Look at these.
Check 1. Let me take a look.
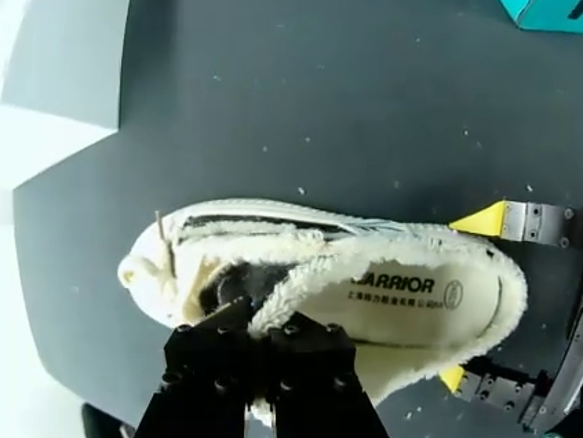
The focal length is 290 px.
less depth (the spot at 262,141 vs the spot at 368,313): the spot at 368,313
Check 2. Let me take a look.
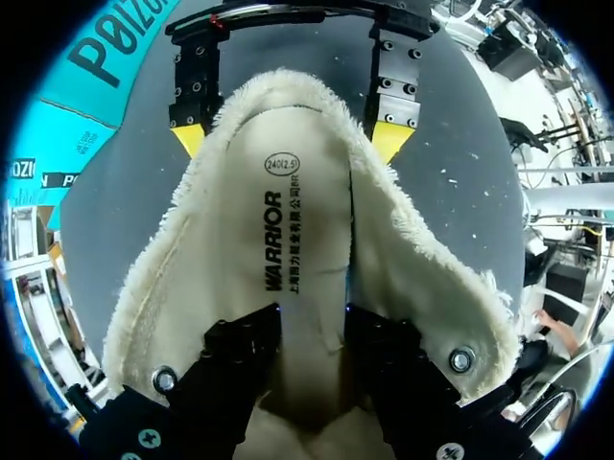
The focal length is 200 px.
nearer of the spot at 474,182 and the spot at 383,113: the spot at 383,113
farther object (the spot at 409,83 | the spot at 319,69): the spot at 319,69
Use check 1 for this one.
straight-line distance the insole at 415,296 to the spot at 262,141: 15 cm
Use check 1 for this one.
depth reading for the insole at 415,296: 15 cm
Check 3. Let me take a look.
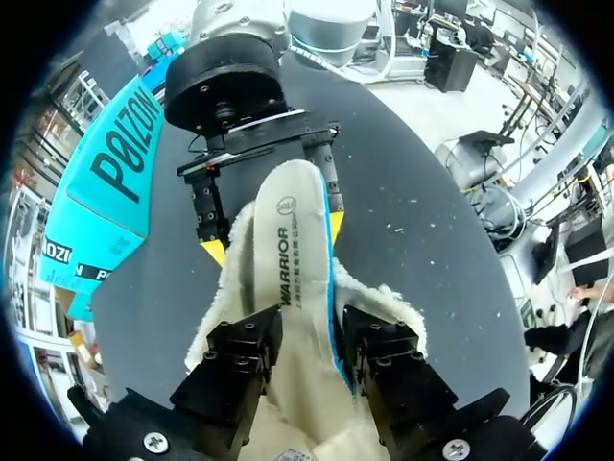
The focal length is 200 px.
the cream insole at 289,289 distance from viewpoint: 12 cm
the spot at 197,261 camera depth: 19 cm
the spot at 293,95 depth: 27 cm
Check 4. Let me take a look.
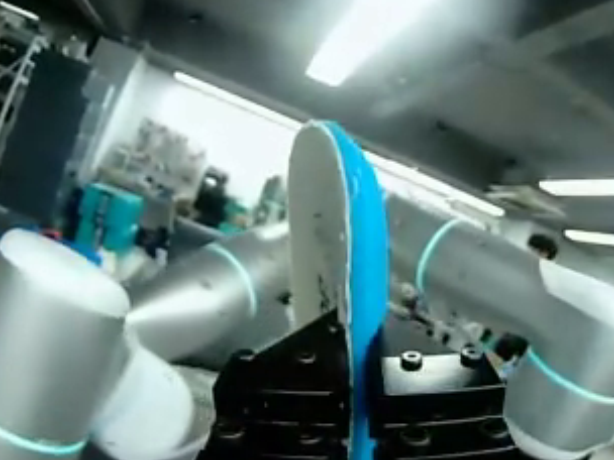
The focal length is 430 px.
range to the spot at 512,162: 472 cm
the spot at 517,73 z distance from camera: 296 cm
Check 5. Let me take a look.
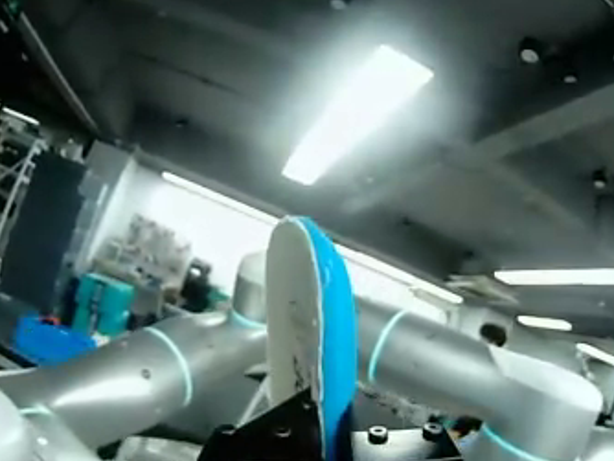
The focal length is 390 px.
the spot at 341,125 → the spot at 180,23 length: 172 cm
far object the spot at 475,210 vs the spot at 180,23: the spot at 475,210
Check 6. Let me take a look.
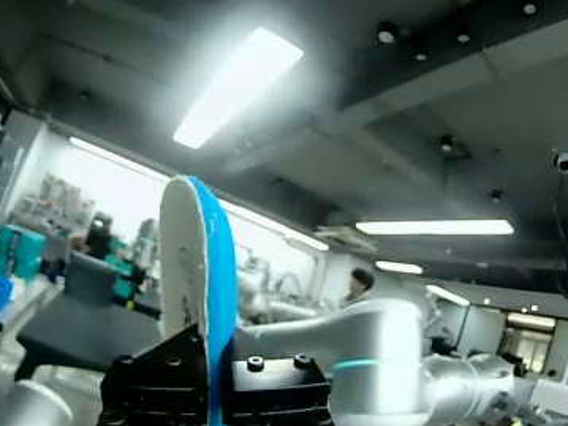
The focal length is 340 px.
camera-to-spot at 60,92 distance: 409 cm
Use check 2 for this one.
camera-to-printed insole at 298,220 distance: 10 cm
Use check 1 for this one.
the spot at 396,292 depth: 16 cm
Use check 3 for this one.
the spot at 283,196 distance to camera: 13 cm
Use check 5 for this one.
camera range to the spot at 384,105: 223 cm
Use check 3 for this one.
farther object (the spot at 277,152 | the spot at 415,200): the spot at 277,152
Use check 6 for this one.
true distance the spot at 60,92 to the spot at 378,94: 456 cm
